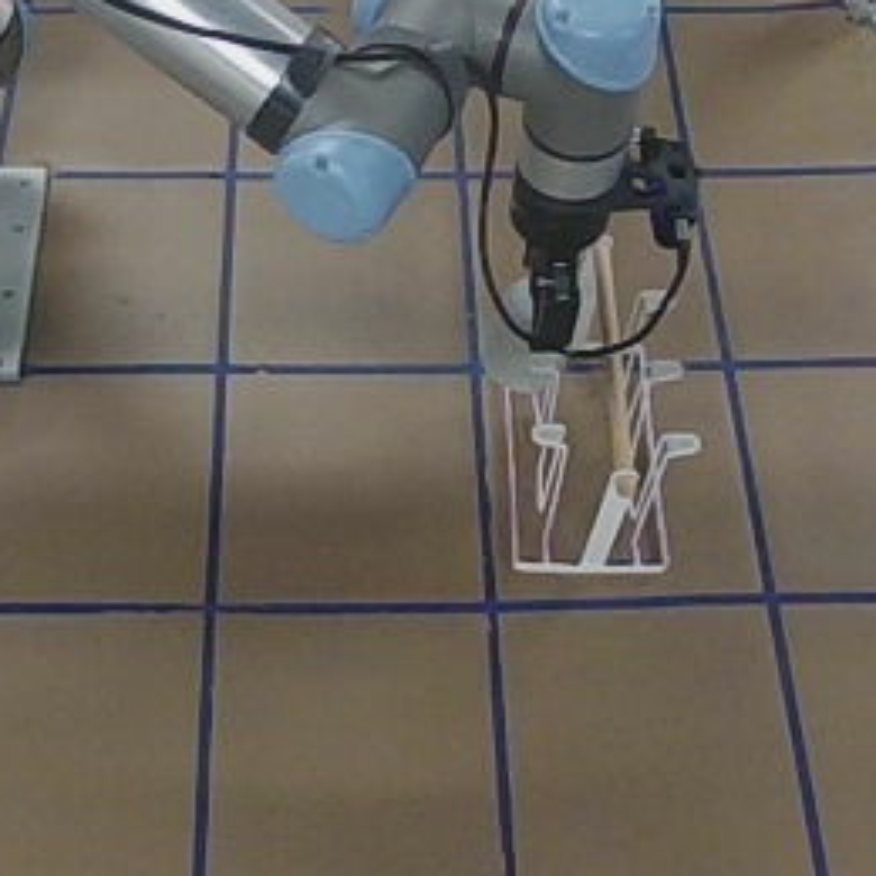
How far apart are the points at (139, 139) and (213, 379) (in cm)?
31.1
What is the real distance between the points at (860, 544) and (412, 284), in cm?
47.6
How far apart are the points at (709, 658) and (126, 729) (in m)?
0.486
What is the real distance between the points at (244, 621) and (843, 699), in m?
0.500
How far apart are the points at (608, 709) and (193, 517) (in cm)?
39.2
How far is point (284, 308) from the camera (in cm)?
122.0
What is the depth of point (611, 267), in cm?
101.7
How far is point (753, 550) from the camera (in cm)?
108.7
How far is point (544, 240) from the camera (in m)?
0.907
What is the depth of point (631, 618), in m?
1.057
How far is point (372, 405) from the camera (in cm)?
116.4
